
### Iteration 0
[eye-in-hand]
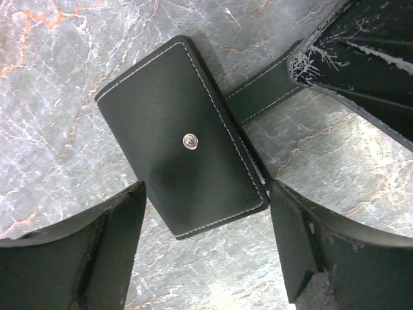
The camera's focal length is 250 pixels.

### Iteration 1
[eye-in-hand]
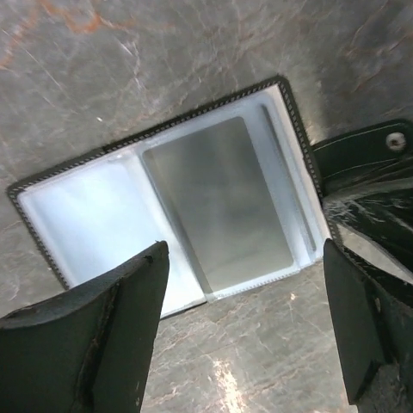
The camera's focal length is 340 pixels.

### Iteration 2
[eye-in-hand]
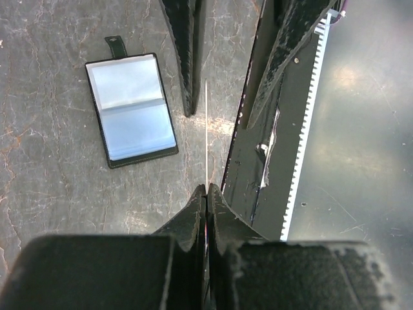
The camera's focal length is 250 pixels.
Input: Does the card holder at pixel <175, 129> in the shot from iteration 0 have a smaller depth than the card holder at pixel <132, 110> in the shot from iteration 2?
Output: Yes.
